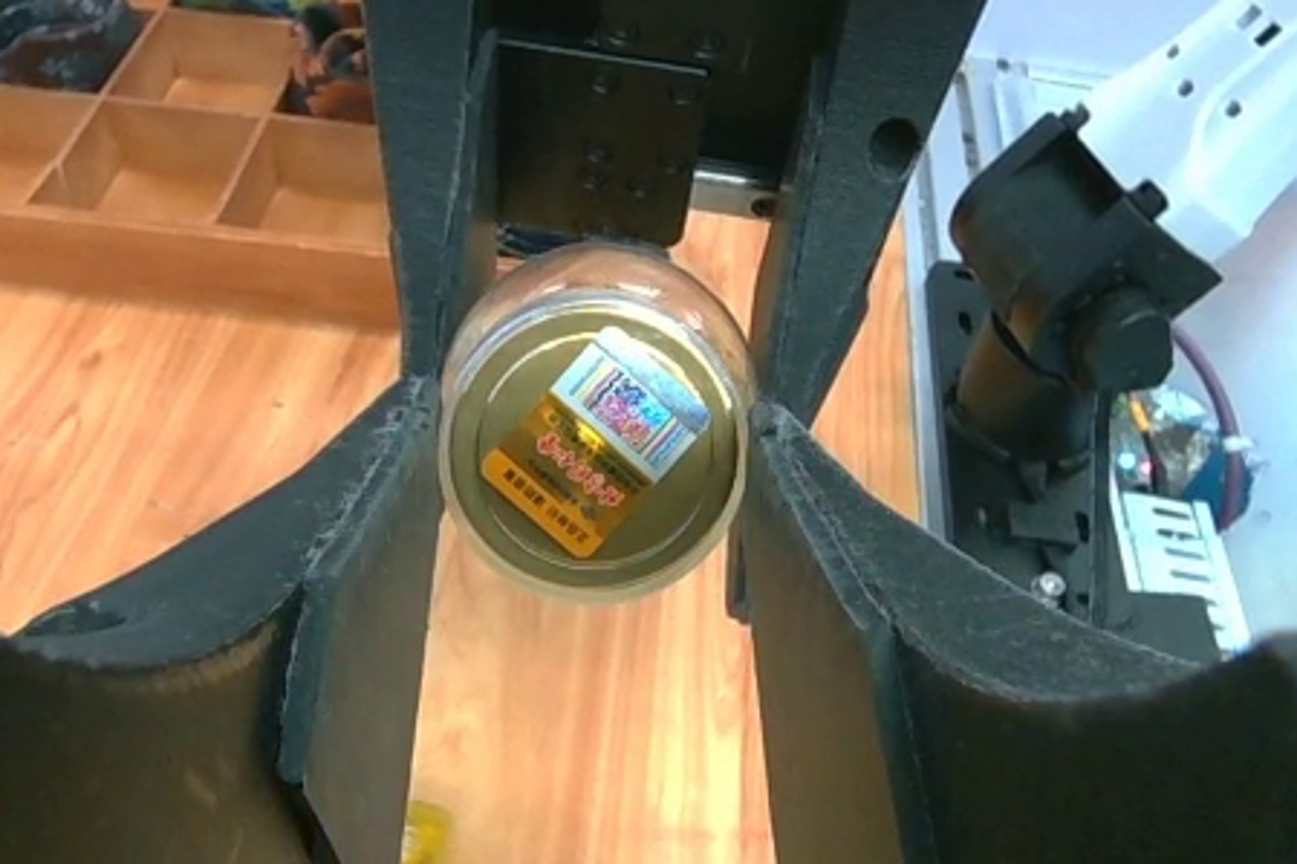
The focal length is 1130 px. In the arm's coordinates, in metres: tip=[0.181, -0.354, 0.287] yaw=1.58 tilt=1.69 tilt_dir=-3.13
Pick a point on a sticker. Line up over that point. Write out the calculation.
Sticker: at (619, 420)
Where the gripper would land: (595, 419)
Offset right in the picture ≈ 0.003 m
Offset up in the picture ≈ -0.005 m
Picture right, in the arm's axes = (cos(yaw), sin(yaw)) = (cos(1.58), sin(1.58)) = (-0.009, 1.000)
Picture up, in the arm's axes = (-sin(yaw), cos(yaw)) = (-1.000, -0.009)
Move = offset right × picture right + offset up × picture up = 0.003 × (-0.009, 1.000) + (-0.005) × (-1.000, -0.009) = (0.005, 0.003) m
Target = tip + move = (0.181, -0.354) + (0.005, 0.003) = (0.186, -0.351) m
Length of the move = √(0.005² + 0.003²) = 0.006 m
Lined up already (within 0.02 m)? 0.006 < 0.02, so yes
